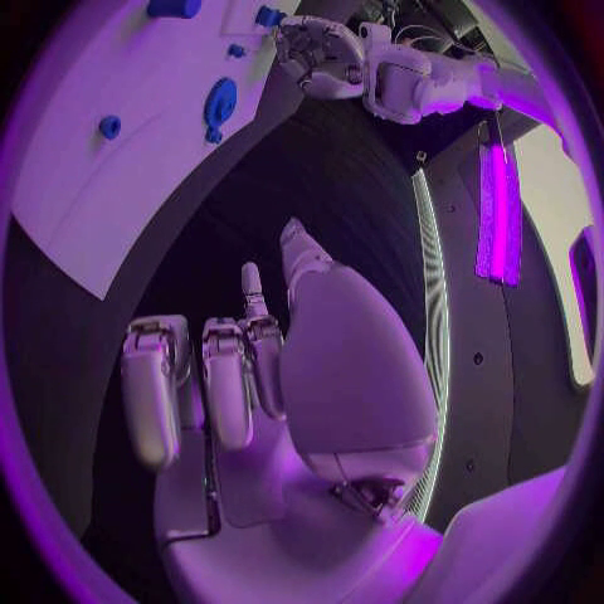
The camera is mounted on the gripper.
pixel (171, 171) distance from lens - 0.17 meters
pixel (166, 141) observed depth - 0.13 meters
pixel (185, 169) camera depth - 0.19 meters
pixel (408, 145) depth value - 1.83 meters
closest to lens, pixel (190, 166) or pixel (347, 146) - Pixel (190, 166)
